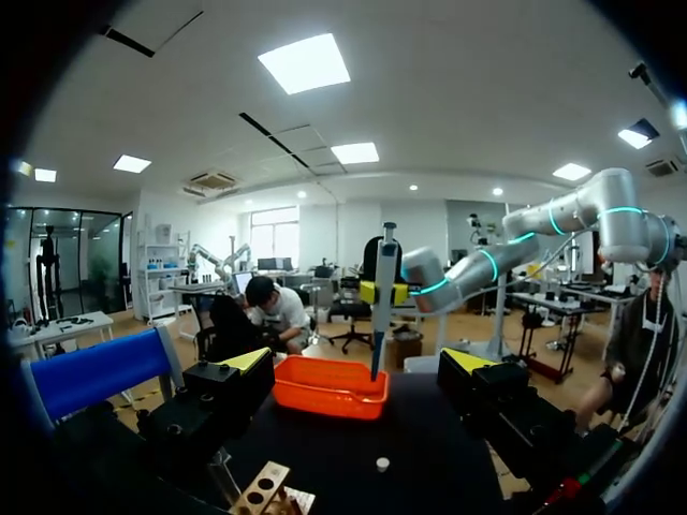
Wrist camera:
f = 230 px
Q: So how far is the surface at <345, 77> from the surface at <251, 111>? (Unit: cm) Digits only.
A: 102
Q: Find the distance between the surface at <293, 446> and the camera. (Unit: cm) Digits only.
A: 35
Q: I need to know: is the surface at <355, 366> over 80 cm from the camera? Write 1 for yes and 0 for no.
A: 0
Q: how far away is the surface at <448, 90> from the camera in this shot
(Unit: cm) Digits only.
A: 147
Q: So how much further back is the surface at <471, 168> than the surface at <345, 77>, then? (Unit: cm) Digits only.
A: 190
